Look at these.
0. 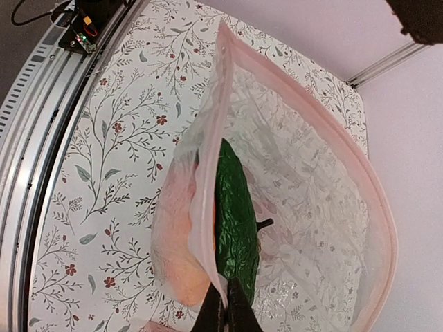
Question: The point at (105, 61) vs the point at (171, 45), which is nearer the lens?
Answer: the point at (105, 61)

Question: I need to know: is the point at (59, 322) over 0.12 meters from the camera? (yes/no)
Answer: yes

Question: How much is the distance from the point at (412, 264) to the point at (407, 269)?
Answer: 0.017 meters

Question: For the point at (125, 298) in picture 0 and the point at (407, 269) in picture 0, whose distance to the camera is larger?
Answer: the point at (407, 269) in picture 0

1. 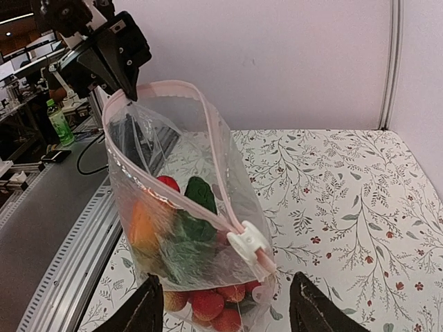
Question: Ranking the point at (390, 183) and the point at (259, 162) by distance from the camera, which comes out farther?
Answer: the point at (259, 162)

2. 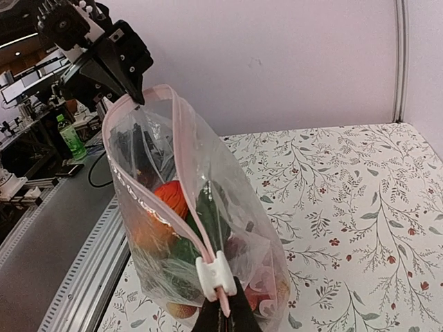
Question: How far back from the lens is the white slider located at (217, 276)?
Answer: 0.075 meters

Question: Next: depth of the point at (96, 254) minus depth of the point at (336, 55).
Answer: -0.124 meters

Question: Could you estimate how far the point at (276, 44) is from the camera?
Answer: 0.587 meters

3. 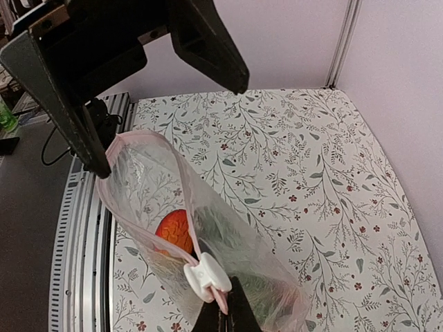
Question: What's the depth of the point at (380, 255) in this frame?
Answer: 0.401 meters

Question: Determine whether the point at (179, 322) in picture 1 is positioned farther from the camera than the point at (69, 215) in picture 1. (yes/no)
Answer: no

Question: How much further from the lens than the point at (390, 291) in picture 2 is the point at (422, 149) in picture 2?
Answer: 0.208 meters

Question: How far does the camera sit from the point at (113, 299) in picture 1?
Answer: 0.333 meters

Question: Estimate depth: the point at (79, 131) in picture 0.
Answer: 0.330 meters

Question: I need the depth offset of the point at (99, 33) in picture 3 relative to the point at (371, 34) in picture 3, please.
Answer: -0.409 meters

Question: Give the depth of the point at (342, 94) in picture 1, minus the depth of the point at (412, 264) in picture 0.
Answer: 0.257 meters

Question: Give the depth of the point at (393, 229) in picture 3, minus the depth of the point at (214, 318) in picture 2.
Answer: 0.370 meters

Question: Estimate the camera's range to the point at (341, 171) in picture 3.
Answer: 0.534 meters

